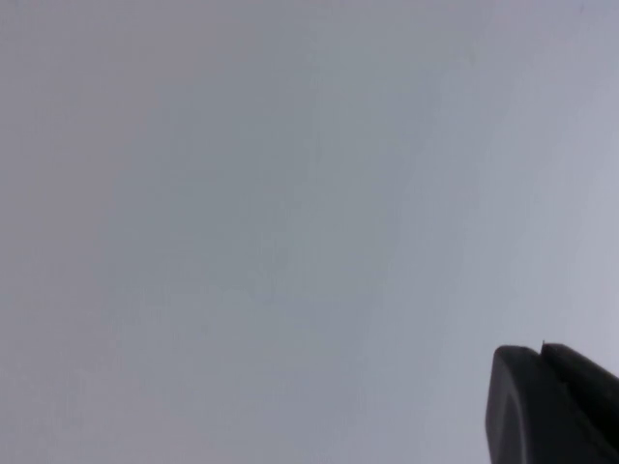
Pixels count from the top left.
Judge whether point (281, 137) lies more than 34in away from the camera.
Nope

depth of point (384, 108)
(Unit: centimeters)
Somewhere near 37.7cm.

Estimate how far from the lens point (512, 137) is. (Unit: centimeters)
Looks like 39.1cm.

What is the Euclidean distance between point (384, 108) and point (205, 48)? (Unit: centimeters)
Best guess: 11.7cm.

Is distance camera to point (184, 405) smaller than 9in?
Nope

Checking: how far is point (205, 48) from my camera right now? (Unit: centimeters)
Estimated at 36.0cm.

